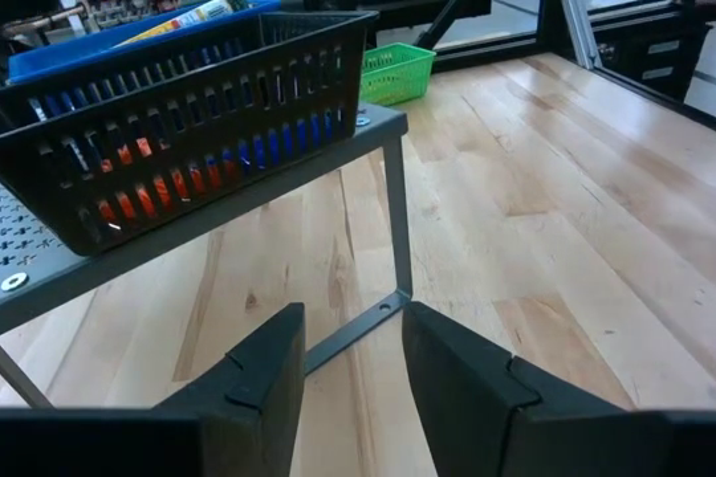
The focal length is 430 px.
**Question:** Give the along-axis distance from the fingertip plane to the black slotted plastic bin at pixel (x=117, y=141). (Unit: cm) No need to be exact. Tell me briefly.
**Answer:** 5 cm along the approach axis.

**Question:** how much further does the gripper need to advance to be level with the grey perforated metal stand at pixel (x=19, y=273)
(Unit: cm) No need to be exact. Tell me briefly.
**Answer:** 5 cm more.

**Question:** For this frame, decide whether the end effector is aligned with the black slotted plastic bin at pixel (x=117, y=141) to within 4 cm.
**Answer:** no

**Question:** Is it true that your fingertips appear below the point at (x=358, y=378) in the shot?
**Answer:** No.

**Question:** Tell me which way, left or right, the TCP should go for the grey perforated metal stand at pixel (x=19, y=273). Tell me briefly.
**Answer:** My answer: left.

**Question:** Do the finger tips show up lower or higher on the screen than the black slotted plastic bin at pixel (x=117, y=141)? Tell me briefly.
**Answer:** In the image, the finger tips appear lower than the black slotted plastic bin at pixel (x=117, y=141).

